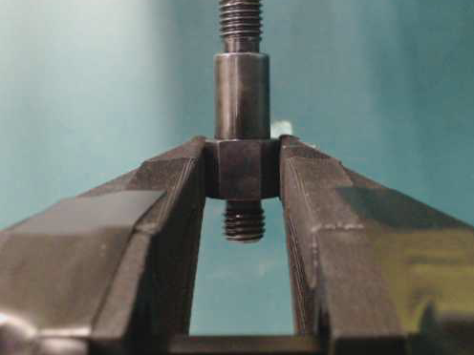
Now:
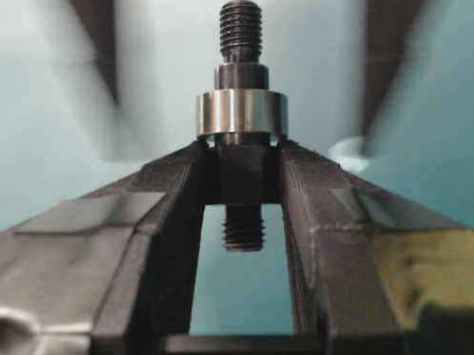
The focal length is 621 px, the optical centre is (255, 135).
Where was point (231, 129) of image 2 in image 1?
moved
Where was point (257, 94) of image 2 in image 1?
moved
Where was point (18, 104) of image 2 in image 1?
out of view
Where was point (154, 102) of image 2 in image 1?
out of view
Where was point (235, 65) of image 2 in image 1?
moved
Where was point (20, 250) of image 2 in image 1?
on the gripper
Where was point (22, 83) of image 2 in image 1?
out of view
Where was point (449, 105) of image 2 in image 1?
out of view
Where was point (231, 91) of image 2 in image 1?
moved
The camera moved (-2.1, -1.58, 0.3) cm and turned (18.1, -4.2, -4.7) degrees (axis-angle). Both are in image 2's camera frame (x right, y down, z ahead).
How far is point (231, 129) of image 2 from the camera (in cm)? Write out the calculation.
Same point in image 1: it moved, so can't triangulate
Estimated depth ≈ 15.0 cm
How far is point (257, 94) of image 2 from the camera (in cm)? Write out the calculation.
Same point in image 1: it moved, so can't triangulate
Estimated depth ≈ 15.3 cm
